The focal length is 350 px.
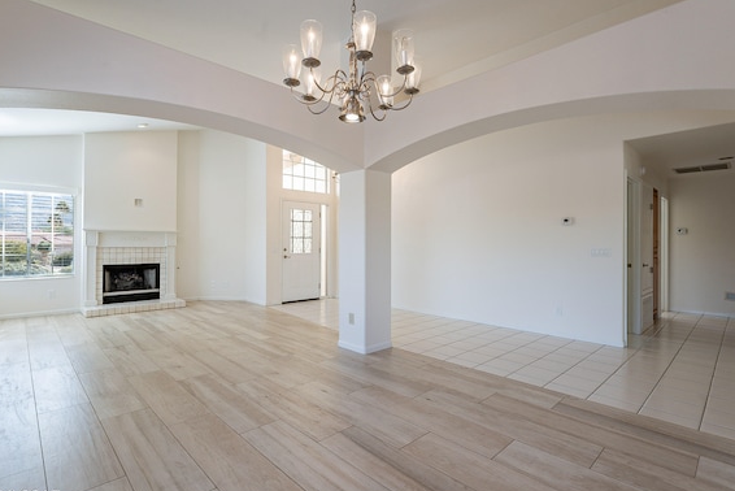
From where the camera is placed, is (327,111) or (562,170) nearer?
(327,111)

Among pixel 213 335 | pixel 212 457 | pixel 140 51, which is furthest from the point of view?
pixel 213 335

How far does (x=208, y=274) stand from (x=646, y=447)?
7526 millimetres

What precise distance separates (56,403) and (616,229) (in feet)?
19.3

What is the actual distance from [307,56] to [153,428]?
2.69 metres

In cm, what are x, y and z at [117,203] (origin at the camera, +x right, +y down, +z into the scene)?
(-454, -77, 634)

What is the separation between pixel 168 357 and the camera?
385cm

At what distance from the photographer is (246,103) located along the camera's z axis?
3098mm

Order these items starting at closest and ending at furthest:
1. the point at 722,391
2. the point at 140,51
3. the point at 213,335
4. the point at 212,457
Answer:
the point at 212,457 → the point at 140,51 → the point at 722,391 → the point at 213,335

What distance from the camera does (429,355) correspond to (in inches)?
158

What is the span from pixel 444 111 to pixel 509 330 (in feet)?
11.0

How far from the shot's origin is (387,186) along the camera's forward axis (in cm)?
433

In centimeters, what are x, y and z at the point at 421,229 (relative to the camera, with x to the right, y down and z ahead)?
(97, -30, 639)

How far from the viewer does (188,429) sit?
239cm

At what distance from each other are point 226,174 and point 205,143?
79 cm

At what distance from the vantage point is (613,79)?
95.6 inches

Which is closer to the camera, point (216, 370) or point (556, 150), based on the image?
point (216, 370)

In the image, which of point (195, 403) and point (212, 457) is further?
point (195, 403)

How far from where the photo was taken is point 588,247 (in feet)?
15.0

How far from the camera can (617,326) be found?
432 centimetres

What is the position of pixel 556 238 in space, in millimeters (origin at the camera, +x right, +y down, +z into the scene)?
(2558, -99, 4825)

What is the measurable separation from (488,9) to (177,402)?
4992 millimetres

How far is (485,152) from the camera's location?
551 centimetres
